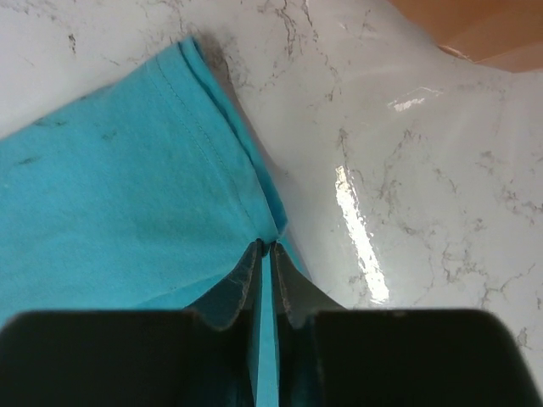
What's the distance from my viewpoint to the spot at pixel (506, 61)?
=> The camera is 4.7 inches from the spot at pixel (506, 61).
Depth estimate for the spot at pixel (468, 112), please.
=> I'd estimate 6.2 inches.
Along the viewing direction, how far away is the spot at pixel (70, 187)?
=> Approximately 6.9 inches.
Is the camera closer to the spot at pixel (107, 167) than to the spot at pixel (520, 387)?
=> Nope
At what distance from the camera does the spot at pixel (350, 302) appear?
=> Around 7.1 inches.
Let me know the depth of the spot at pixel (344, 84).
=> Around 6.3 inches.
